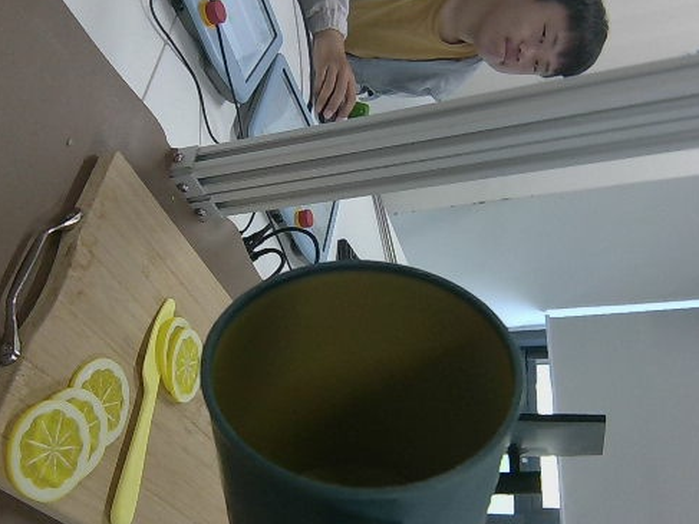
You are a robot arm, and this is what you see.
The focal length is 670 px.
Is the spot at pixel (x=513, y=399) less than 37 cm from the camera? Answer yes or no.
yes
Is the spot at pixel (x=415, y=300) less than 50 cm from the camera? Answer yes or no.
yes
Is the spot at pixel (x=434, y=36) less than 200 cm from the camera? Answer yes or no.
yes
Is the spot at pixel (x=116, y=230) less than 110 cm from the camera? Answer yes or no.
yes
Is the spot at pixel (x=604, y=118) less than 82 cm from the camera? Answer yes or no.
yes
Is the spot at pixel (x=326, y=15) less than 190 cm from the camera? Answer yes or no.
yes
